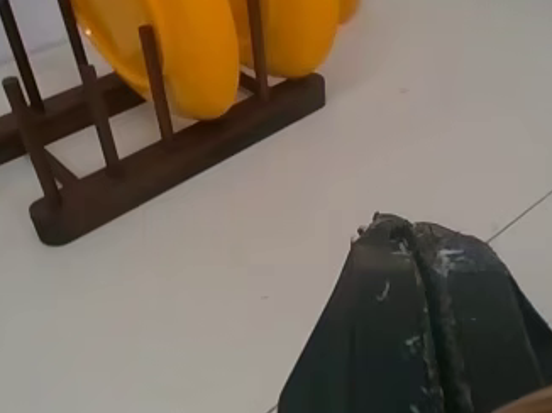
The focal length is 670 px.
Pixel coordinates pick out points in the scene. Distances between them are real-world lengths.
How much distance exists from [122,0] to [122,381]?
0.192m

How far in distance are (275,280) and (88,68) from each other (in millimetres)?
144

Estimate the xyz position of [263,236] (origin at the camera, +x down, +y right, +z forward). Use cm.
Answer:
(1.6, -0.7, 37.2)

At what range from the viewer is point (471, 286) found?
0.071 meters

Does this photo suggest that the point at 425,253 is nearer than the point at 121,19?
Yes

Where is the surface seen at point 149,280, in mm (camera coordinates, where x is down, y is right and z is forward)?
(38, -64, 353)

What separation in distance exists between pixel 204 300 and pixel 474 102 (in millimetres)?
242

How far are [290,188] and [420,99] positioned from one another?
0.432ft

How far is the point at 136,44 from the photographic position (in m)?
0.381

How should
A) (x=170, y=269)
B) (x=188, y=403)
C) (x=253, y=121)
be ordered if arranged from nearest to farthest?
(x=188, y=403)
(x=170, y=269)
(x=253, y=121)

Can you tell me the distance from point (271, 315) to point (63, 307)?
0.104 meters

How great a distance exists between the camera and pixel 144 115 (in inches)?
18.34

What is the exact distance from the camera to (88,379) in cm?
30.9

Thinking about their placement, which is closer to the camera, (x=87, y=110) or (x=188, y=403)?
(x=188, y=403)

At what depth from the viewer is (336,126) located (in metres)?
0.448

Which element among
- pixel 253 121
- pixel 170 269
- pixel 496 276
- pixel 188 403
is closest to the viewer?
pixel 496 276

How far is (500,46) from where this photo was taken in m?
0.515

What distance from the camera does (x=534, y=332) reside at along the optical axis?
6.8cm

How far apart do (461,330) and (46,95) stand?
1.556 feet

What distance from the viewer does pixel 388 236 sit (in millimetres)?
85

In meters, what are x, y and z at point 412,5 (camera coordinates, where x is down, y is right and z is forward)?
(-0.182, 0.123, 0.587)

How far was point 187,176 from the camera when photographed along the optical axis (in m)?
0.412
